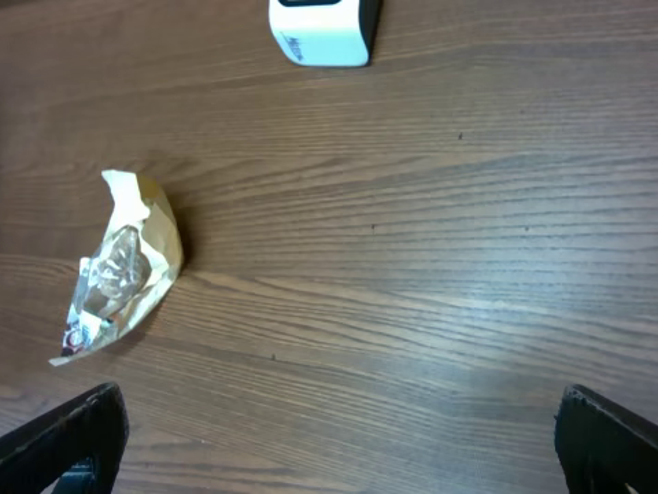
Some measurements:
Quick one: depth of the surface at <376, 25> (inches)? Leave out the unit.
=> 16.9
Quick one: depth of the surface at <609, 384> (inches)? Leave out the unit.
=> 12.1
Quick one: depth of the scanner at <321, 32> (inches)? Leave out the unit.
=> 15.6
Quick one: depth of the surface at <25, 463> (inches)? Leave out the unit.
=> 2.6
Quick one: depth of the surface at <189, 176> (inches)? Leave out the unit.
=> 19.4
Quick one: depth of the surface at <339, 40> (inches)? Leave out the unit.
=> 15.8
